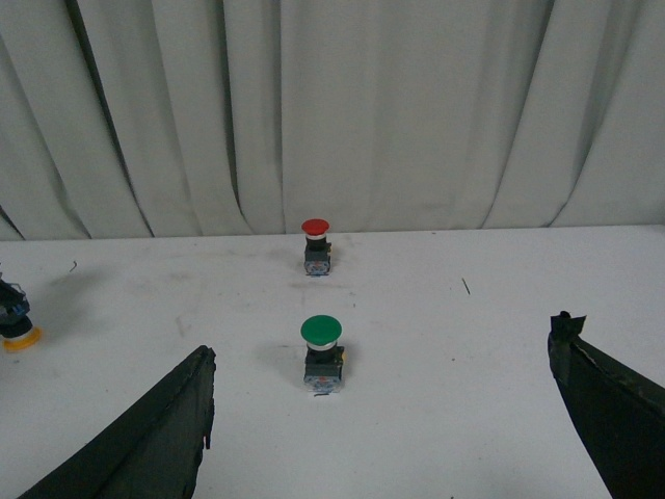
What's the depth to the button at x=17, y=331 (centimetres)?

About 46.8 cm.

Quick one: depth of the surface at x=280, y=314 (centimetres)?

About 52.7 cm.

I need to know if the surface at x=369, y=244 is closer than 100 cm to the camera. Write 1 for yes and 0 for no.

1

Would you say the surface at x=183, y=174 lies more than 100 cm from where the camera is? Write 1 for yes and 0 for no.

0

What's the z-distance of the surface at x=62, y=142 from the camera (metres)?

About 0.593 m.

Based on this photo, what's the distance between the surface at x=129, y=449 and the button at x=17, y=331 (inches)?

About 20.5 in.

